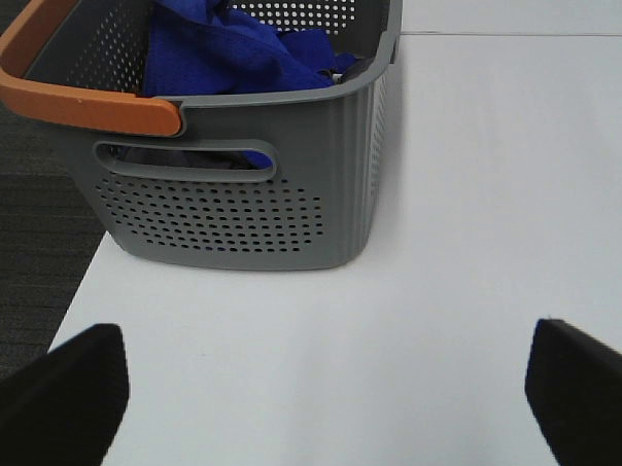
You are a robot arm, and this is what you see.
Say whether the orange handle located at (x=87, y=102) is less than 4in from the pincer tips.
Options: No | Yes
No
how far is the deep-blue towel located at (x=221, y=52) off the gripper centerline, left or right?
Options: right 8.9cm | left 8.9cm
left 8.9cm
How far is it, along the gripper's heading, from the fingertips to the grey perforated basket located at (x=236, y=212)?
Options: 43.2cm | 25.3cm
25.3cm
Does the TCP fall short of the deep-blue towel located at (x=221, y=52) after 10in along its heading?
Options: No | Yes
Yes
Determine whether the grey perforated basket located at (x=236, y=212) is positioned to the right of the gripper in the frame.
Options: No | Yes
No
